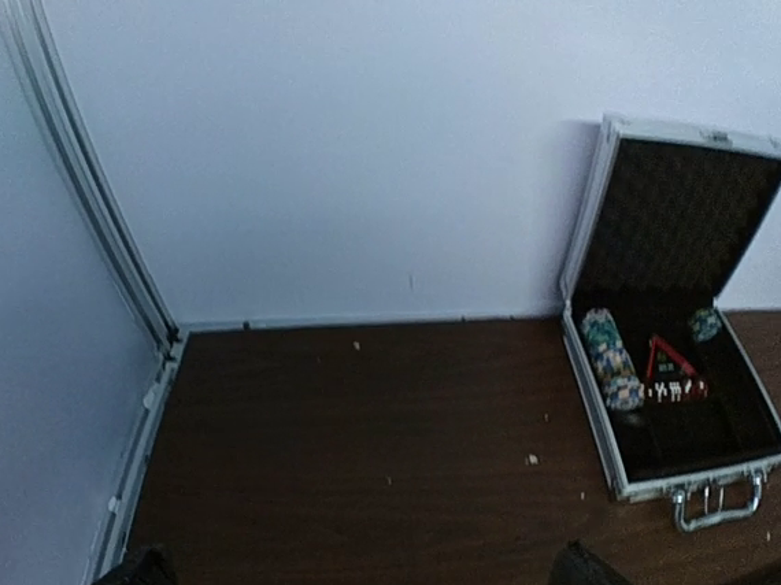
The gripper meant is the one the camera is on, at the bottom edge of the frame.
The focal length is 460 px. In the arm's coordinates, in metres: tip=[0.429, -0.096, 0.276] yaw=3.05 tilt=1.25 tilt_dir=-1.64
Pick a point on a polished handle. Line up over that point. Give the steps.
Polished handle: at (718, 517)
Where the gripper would land: below the picture
Gap right in the picture ~ 0.292 m
Gap up in the picture ~ 0.085 m
Picture right, in the arm's axes = (cos(yaw), sin(yaw)) = (cos(3.05), sin(3.05)) = (-0.996, 0.091)
Picture up, in the arm's axes = (-sin(yaw), cos(yaw)) = (-0.091, -0.996)
Move = gap right * picture right + gap up * picture up = 0.292 * (-0.996, 0.091) + 0.085 * (-0.091, -0.996) = (-0.299, -0.058) m
New position = tip + move = (0.429, -0.096) + (-0.299, -0.058) = (0.130, -0.154) m
Length of the move = sqrt((-0.299)**2 + (-0.058)**2) = 0.305 m
Already lined up (within 0.02 m)? 0.305 >= 0.02, so no
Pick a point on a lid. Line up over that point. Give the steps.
Lid: at (678, 199)
Where the gripper would land: below the picture
Gap right in the picture ~ 0.274 m
Gap up in the picture ~ 0.296 m
Picture right, in the arm's axes = (cos(yaw), sin(yaw)) = (cos(3.05), sin(3.05)) = (-0.996, 0.091)
Picture up, in the arm's axes = (-sin(yaw), cos(yaw)) = (-0.091, -0.996)
Move = gap right * picture right + gap up * picture up = 0.274 * (-0.996, 0.091) + 0.296 * (-0.091, -0.996) = (-0.300, -0.270) m
New position = tip + move = (0.429, -0.096) + (-0.300, -0.270) = (0.129, -0.366) m
Length of the move = sqrt((-0.300)**2 + (-0.270)**2) = 0.404 m
Already lined up (within 0.02 m)? 0.404 >= 0.02, so no
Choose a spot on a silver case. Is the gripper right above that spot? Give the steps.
Silver case: at (617, 129)
Where the gripper would land: below the picture
Gap right in the picture ~ 0.192 m
Gap up in the picture ~ 0.290 m
Picture right, in the arm's axes = (cos(yaw), sin(yaw)) = (cos(3.05), sin(3.05)) = (-0.996, 0.091)
Picture up, in the arm's axes = (-sin(yaw), cos(yaw)) = (-0.091, -0.996)
Move = gap right * picture right + gap up * picture up = 0.192 * (-0.996, 0.091) + 0.290 * (-0.091, -0.996) = (-0.218, -0.271) m
New position = tip + move = (0.429, -0.096) + (-0.218, -0.271) = (0.211, -0.367) m
Length of the move = sqrt((-0.218)**2 + (-0.271)**2) = 0.348 m
Lined up (within 0.02 m)? 0.348 >= 0.02, so no
